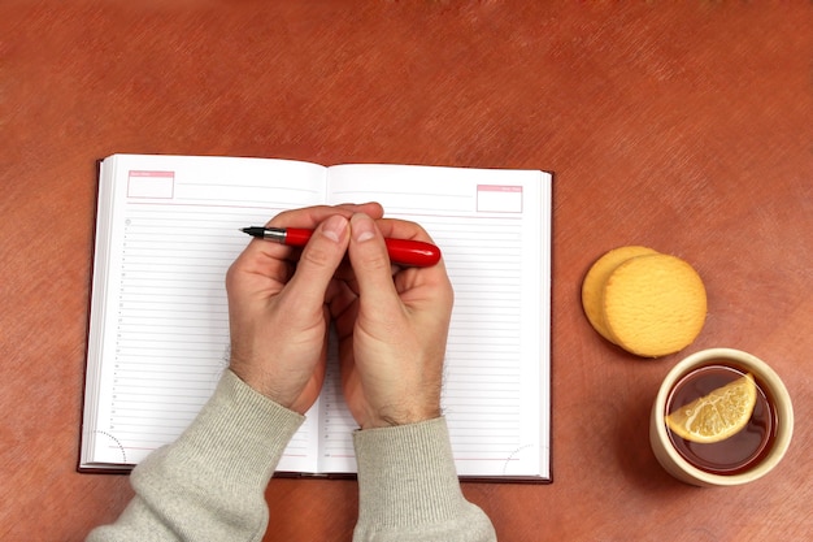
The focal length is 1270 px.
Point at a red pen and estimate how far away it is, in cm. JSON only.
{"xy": [394, 245], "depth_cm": 78.0}
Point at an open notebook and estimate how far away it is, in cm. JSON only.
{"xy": [192, 326], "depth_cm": 81.7}
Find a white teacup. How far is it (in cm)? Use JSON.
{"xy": [777, 419], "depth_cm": 75.9}
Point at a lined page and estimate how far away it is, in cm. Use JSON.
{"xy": [483, 303], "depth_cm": 82.3}
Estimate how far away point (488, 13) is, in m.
0.844
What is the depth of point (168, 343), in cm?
81.6
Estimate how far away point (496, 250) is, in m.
0.826
